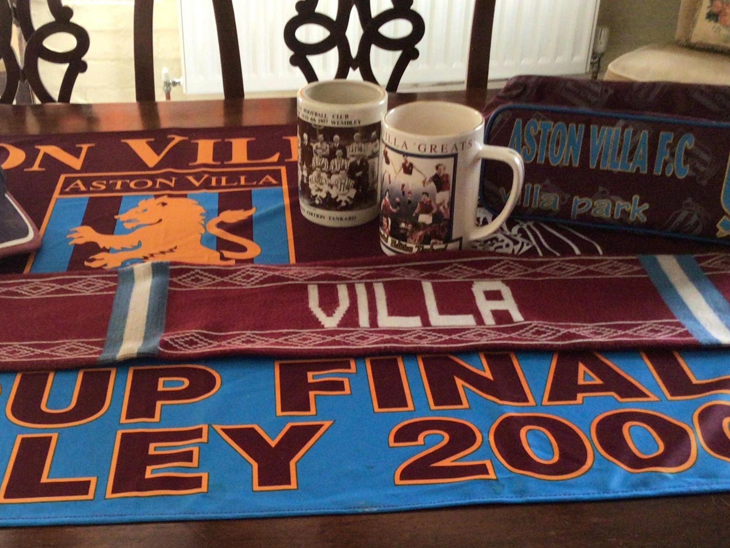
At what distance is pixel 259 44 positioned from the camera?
7.06ft

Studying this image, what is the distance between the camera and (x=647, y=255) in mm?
744

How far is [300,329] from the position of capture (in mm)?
629

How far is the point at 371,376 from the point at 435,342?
0.21ft

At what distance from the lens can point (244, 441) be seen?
52 cm

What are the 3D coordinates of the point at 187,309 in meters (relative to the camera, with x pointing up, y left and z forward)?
(-0.03, 0.15, 0.65)

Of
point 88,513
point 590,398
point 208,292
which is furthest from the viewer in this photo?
point 208,292

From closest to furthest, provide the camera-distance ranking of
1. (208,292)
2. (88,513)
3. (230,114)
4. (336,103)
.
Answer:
1. (88,513)
2. (208,292)
3. (336,103)
4. (230,114)

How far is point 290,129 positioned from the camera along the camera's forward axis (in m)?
1.03

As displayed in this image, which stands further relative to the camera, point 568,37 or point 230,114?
point 568,37

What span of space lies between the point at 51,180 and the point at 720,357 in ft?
2.36

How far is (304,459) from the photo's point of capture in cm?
51

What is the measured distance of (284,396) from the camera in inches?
22.1

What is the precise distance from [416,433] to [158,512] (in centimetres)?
18

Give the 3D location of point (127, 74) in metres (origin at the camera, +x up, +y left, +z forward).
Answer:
(0.60, 0.71, 2.26)

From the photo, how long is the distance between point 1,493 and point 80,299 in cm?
22

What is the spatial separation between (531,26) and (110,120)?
1.61 m

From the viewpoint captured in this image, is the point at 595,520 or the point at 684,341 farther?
the point at 684,341

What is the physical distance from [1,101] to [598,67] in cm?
192

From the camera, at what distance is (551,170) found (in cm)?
77

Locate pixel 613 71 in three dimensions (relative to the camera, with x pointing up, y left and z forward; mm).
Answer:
(546, -670, 2111)

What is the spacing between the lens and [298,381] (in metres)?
0.58

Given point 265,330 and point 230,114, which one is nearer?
point 265,330
